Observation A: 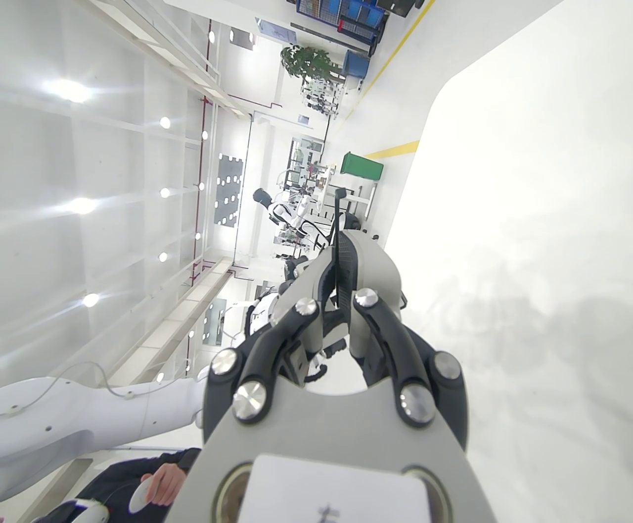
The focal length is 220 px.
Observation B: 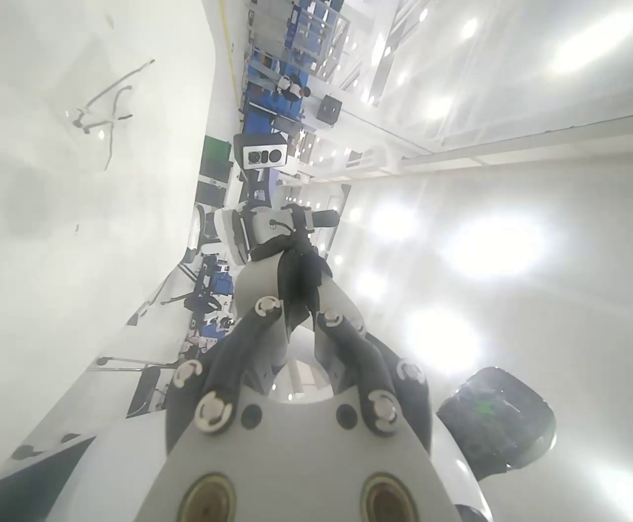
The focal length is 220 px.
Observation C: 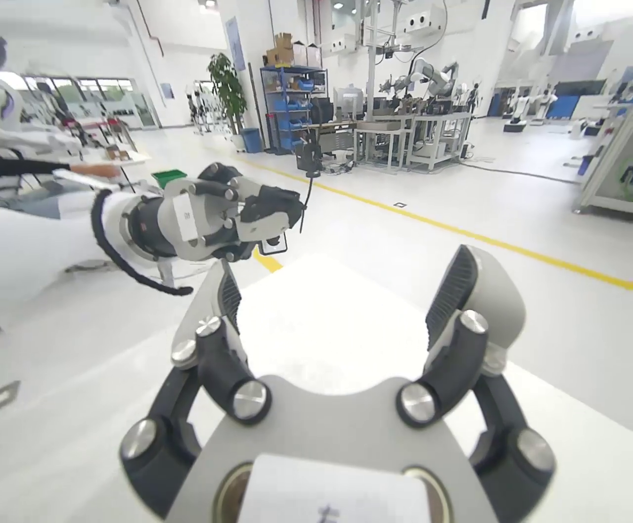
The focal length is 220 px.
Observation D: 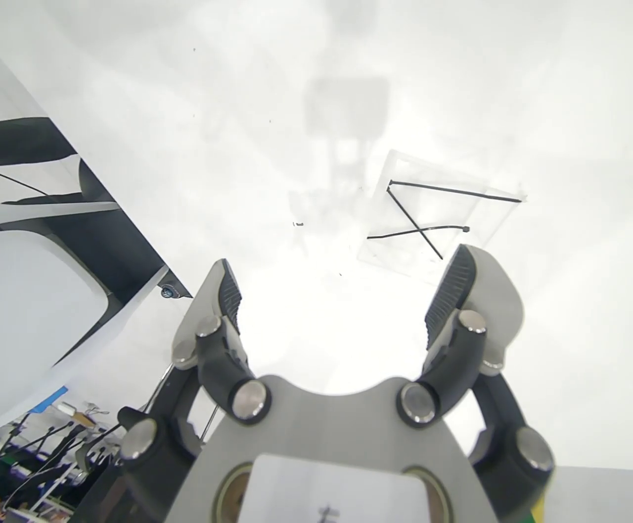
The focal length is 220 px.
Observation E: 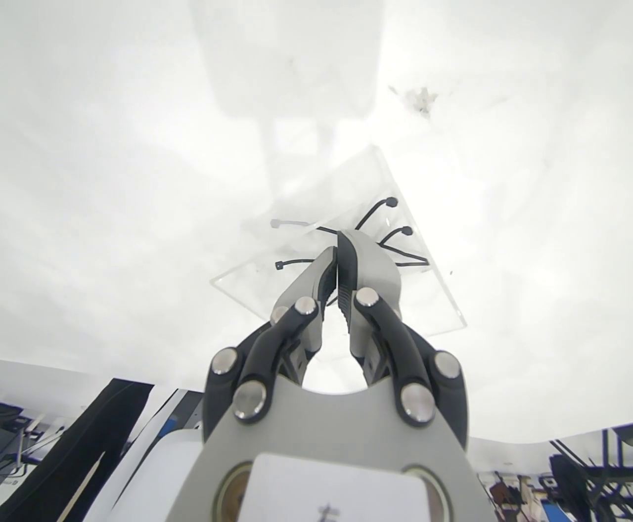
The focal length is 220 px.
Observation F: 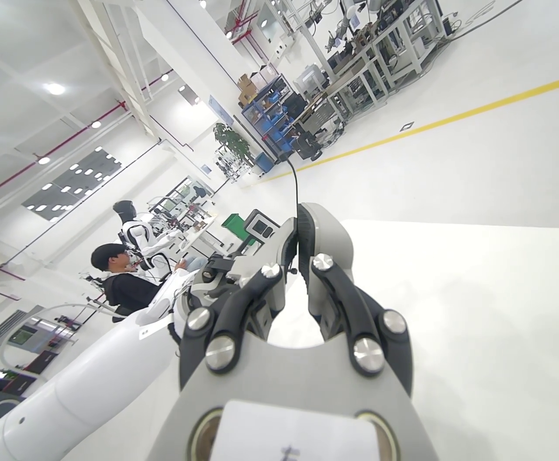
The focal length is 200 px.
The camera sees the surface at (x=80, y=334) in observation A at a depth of 3.6 meters.
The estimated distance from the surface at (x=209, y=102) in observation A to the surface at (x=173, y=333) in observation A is 6.0 meters.
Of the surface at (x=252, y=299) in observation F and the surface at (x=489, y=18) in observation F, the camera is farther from the surface at (x=489, y=18) in observation F.
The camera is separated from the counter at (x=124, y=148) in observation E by 0.1 meters.
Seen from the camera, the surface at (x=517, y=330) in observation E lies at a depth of 0.2 meters.
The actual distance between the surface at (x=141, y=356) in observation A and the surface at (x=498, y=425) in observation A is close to 6.3 meters.
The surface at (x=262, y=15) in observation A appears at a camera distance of 3.6 meters.
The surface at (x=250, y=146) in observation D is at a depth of 0.2 meters.
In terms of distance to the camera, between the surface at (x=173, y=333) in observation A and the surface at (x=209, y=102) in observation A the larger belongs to the surface at (x=209, y=102) in observation A.
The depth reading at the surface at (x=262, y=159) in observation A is 6.4 meters.
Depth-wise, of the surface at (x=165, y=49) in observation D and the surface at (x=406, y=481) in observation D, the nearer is the surface at (x=406, y=481) in observation D.
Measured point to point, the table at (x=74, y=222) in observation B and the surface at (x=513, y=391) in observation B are 0.8 meters apart.
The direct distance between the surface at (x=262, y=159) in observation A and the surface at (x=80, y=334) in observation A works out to 5.2 meters.
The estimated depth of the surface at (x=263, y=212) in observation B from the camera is 0.3 meters.
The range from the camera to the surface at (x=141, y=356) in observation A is 4.5 meters.
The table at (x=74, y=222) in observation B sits 0.2 meters from the camera.
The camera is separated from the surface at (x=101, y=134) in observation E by 0.1 meters.
